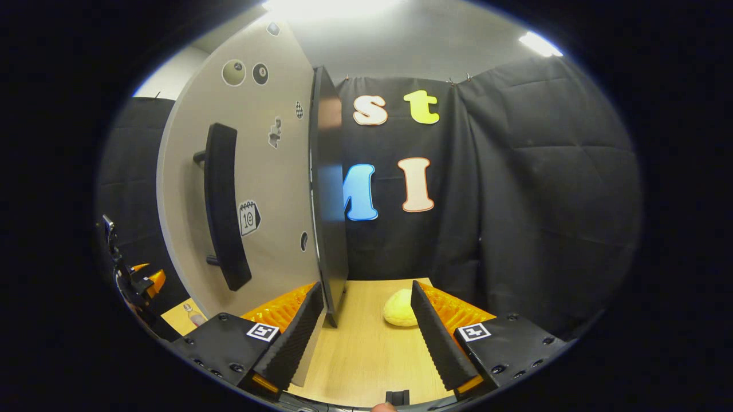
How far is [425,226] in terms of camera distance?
2.784ft

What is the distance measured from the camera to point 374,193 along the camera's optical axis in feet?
2.735

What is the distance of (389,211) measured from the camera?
0.840 metres

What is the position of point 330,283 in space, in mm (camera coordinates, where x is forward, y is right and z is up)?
(407, -92, -202)

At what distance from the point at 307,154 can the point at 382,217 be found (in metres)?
0.547

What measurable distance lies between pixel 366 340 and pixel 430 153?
919 millimetres

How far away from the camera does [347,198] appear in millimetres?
811

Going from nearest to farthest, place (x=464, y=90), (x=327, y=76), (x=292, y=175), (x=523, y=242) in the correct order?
(x=292, y=175) < (x=327, y=76) < (x=523, y=242) < (x=464, y=90)

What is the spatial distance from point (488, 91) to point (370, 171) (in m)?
0.839

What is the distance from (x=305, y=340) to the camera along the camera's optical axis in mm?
78

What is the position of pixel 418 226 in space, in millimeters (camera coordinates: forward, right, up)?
(848, 243, -87)

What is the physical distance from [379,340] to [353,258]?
492 mm

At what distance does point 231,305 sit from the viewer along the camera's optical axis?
0.115 metres

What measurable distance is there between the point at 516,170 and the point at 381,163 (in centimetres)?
63.9

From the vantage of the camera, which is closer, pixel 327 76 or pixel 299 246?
pixel 299 246

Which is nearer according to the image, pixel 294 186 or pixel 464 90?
pixel 294 186

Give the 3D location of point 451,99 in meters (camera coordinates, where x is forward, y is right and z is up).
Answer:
(0.825, 0.504, 0.760)

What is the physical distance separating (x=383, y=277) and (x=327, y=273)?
21.46 inches

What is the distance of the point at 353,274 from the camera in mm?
856

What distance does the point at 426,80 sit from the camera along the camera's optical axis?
0.840 m

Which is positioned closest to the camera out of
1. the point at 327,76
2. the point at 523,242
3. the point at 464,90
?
the point at 327,76

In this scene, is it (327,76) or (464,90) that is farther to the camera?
(464,90)

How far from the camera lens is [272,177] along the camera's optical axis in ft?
0.737
